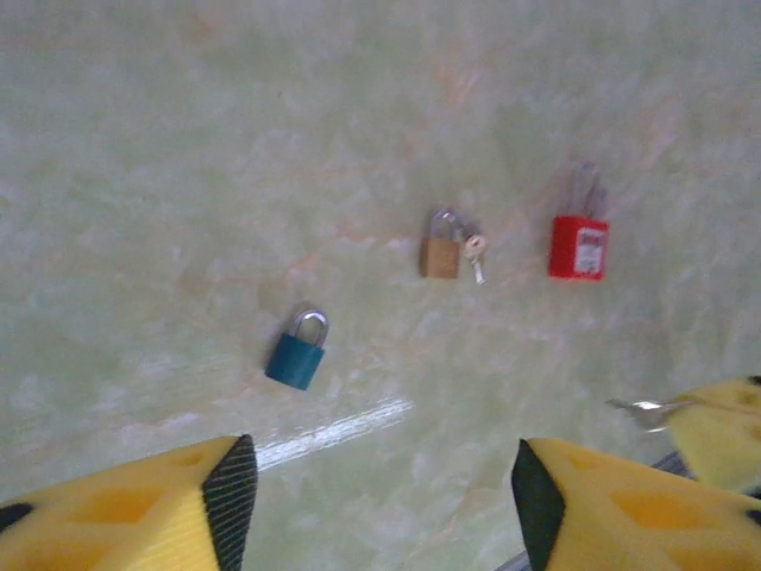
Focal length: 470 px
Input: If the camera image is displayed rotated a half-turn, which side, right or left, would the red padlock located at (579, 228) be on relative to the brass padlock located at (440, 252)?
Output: Left
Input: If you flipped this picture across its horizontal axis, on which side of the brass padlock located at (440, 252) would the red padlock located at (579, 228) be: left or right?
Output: Right
